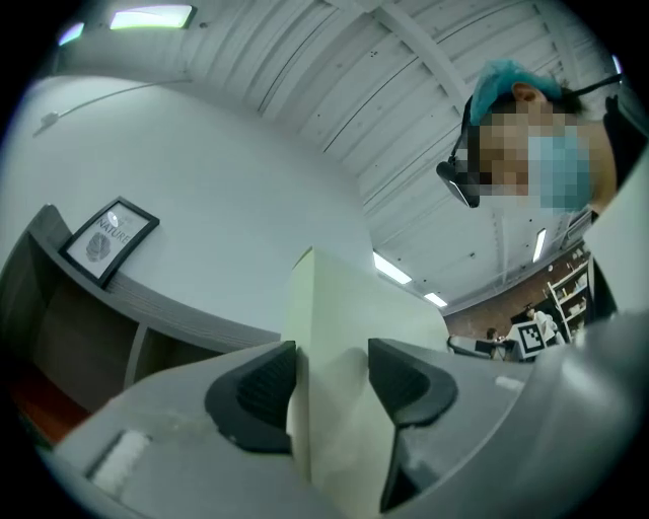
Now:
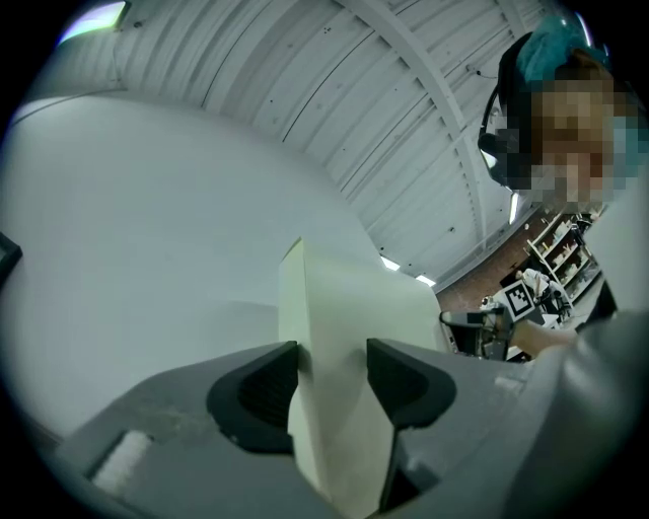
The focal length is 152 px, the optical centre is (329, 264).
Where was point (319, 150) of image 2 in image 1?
[354, 163]
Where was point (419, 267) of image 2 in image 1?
[434, 284]
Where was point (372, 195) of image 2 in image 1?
[396, 209]
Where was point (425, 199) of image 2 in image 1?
[448, 221]
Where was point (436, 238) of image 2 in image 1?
[455, 261]
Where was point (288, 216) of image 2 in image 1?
[312, 227]
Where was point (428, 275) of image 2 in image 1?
[442, 295]
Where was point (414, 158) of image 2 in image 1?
[441, 181]
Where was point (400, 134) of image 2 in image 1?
[430, 158]
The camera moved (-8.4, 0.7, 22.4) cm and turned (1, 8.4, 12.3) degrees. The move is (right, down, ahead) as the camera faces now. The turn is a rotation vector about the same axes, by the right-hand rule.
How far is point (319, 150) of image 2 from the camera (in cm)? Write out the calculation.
In image 1: (354, 163)
Lens distortion: too large to triangulate
Estimated depth ≈ 116.3 cm
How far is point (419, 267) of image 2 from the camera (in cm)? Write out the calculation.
In image 1: (434, 284)
Lens distortion: too large to triangulate
Estimated depth ≈ 331.1 cm
